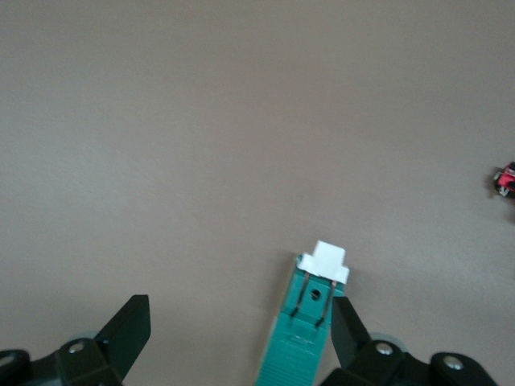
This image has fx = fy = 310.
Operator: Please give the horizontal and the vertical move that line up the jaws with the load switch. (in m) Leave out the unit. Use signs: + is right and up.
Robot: (+0.051, -0.058)
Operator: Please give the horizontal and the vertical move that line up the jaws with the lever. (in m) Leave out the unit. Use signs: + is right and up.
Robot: (+0.066, +0.004)
